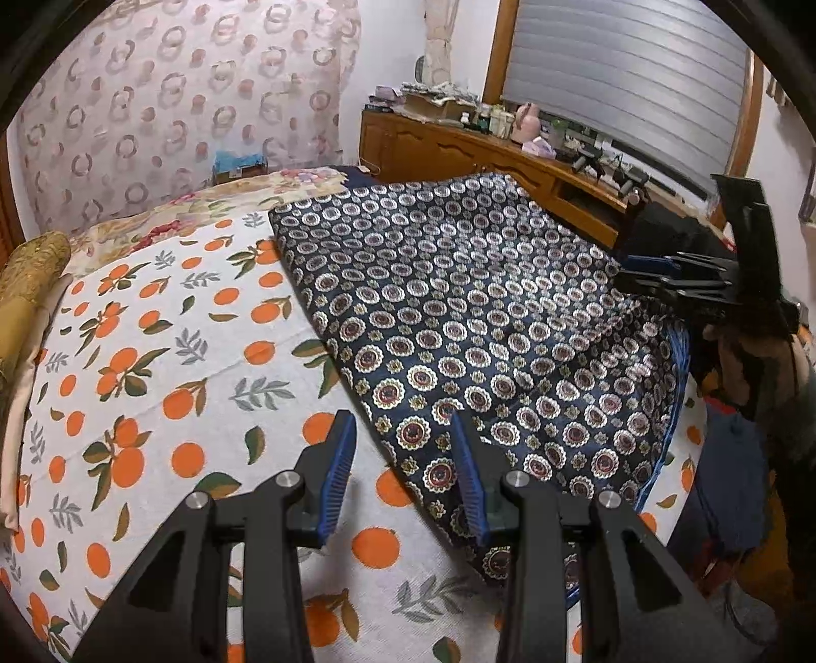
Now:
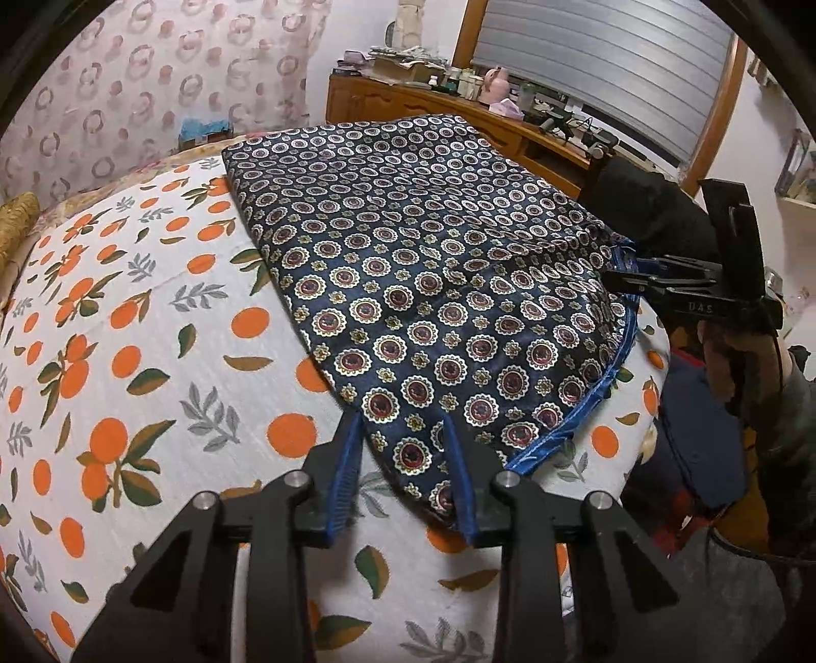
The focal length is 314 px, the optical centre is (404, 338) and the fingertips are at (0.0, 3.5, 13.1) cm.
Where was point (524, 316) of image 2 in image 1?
[588, 424]
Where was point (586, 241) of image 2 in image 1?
[638, 313]
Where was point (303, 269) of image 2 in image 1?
[379, 372]
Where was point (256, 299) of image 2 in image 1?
[326, 402]
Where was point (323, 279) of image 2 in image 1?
[401, 381]
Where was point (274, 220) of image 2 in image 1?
[338, 310]
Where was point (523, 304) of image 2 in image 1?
[587, 410]
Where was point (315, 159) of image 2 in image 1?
[370, 229]
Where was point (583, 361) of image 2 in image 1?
[637, 464]
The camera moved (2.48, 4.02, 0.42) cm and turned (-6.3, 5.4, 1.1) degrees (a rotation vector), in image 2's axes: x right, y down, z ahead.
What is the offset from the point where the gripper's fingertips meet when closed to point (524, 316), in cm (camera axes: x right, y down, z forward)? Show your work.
Match in image 1: (588, 424)
Lens distortion: too large to triangulate
Depth by eye ≈ 16.2 cm
Right of the camera ≈ 6.5 cm
Down from the camera ≈ -1.2 cm
Offset = (right, down, depth) - fingertips = (6.5, -1.2, 16.2) - (0.0, 3.5, 13.1) = (6.5, -4.7, 3.1) cm
Between the fingers? no
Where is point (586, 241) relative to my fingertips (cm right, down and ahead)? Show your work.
Match in image 1: (638, 313)
Lens distortion: too large to triangulate
Depth by eye ≈ 23.6 cm
Right of the camera ≈ 16.2 cm
Down from the camera ≈ -8.7 cm
Offset = (right, down, depth) - fingertips = (16.2, -8.7, 23.6) - (0.0, 3.5, 13.1) = (16.2, -12.2, 10.5) cm
Between the fingers? no
